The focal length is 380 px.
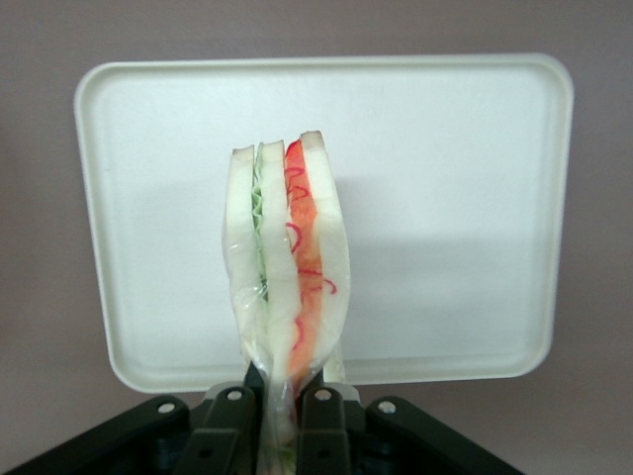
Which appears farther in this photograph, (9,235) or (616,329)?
(616,329)

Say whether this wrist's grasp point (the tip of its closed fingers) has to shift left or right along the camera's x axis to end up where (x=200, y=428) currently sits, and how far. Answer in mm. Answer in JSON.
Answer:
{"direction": "left", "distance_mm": 18}

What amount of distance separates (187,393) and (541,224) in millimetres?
339

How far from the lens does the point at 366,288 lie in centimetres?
32.7

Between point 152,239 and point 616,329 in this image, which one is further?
point 616,329

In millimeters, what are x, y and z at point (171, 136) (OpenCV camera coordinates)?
(-115, -83, 298)

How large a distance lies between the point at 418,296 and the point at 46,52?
349 millimetres

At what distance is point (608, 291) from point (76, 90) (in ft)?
1.544

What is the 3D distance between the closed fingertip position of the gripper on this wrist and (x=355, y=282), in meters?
0.169

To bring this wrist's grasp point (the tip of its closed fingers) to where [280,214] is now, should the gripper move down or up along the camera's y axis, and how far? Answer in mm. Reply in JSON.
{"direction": "up", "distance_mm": 64}

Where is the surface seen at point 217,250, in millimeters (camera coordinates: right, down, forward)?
(-84, 7, 317)

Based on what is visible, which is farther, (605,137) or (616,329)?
(616,329)

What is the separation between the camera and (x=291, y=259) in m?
0.149

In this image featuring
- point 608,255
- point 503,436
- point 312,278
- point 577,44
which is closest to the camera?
point 312,278

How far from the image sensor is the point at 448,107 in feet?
0.992

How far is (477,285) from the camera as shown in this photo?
0.330m

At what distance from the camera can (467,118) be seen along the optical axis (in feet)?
0.999

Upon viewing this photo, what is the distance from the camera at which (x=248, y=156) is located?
0.595 feet

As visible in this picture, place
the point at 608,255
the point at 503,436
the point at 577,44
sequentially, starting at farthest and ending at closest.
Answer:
the point at 503,436 → the point at 608,255 → the point at 577,44

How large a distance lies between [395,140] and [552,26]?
147 mm

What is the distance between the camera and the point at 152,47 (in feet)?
0.946

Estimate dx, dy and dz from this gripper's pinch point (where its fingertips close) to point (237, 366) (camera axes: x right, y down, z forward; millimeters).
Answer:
(-59, 56, 171)

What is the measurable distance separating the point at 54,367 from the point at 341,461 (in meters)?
0.349

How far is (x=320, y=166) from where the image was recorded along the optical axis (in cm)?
17.1

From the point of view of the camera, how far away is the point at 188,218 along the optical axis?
1.019ft

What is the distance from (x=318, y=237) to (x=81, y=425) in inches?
13.10

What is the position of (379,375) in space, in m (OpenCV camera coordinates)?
(0.054, 0.119, 0.342)
